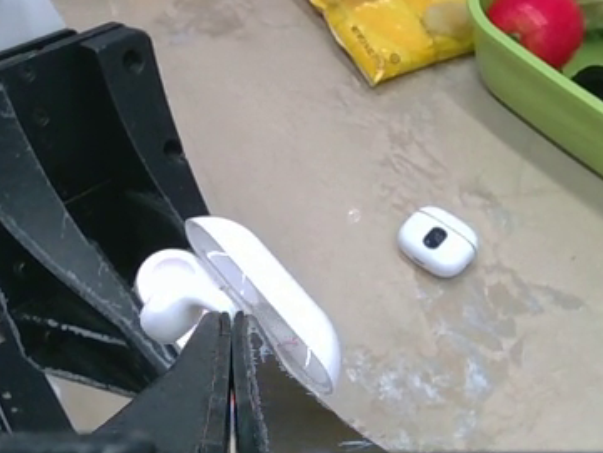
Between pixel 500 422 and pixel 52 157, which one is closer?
pixel 52 157

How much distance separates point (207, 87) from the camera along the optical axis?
59.8 cm

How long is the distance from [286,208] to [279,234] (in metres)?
0.025

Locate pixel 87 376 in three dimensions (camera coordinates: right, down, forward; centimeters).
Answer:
(-7.1, 5.0, 21.2)

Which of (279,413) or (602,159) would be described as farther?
(602,159)

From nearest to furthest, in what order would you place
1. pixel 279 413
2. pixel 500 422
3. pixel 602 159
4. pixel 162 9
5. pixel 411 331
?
pixel 279 413
pixel 500 422
pixel 411 331
pixel 602 159
pixel 162 9

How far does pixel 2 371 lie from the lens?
0.453 m

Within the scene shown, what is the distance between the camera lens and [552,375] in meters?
0.446

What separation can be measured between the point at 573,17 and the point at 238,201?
0.965ft

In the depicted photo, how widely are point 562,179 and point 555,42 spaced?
0.105m

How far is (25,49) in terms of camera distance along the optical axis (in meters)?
0.205

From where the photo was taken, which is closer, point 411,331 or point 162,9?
point 411,331

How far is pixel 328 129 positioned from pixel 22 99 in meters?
0.388

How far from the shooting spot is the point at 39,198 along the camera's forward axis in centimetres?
18.6

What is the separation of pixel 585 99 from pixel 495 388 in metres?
0.207

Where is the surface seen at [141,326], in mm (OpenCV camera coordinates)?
(-47, 29, 188)

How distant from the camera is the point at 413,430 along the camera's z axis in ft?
1.399

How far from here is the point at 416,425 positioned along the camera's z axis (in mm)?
429

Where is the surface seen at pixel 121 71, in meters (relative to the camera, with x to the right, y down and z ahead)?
(-0.057, -0.049, 0.206)

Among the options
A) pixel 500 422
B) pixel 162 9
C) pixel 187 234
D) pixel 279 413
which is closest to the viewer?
pixel 279 413

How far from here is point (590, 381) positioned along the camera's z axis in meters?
0.443

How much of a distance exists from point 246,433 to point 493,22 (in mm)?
512

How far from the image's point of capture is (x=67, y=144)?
8.39 inches
